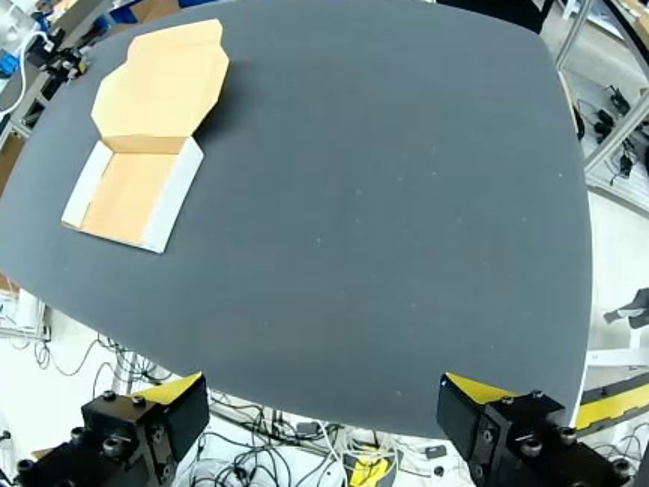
Input: The spot at 570,444 is how far from the spot at 430,212 in centimeters?
Output: Best guess: 28.9 cm.
Input: Which of the spot at 59,344 and the spot at 110,215 is the camera farther from?
Output: The more distant is the spot at 59,344.
Input: what depth is the spot at 238,102 at
Use centimeters.
Output: Close to 41.1 cm.
